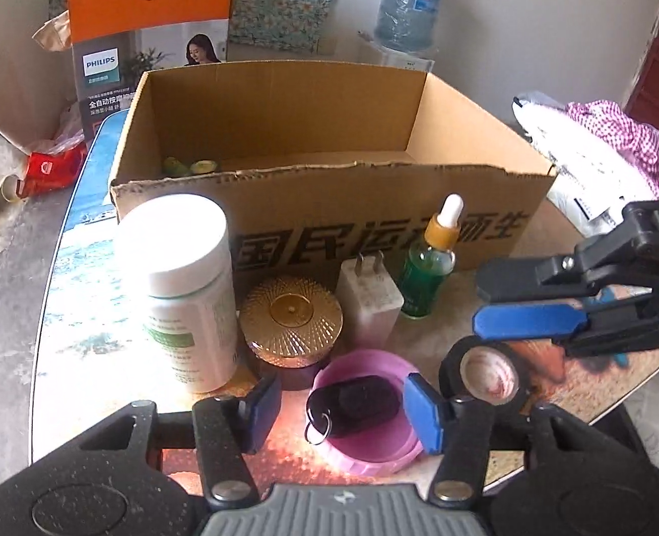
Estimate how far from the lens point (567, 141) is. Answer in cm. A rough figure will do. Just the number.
55

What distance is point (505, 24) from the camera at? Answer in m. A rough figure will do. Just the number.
1.58

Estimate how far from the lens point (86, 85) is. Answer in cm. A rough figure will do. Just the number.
79

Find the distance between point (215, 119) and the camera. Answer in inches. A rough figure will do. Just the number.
14

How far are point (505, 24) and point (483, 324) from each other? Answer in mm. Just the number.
2155

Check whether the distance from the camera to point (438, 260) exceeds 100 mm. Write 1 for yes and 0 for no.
1

